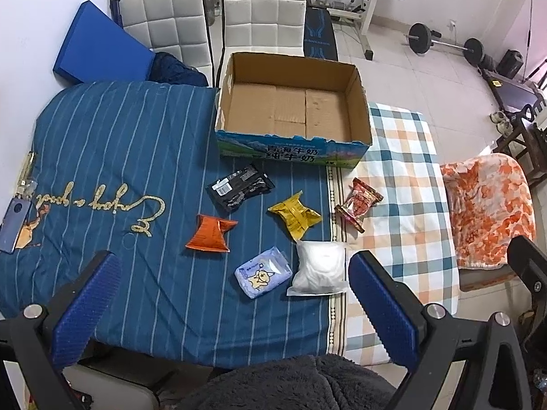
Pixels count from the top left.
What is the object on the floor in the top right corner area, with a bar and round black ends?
A barbell

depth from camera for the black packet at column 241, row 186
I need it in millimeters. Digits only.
590

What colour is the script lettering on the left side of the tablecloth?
Gold

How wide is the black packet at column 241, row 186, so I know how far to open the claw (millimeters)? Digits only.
67

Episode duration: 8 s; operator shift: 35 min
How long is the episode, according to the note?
8 s

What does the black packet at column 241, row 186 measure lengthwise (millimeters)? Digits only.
125

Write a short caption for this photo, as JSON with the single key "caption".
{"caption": "Small packets and an open cardboard box on a cloth-covered table, seen between two gripper arms"}

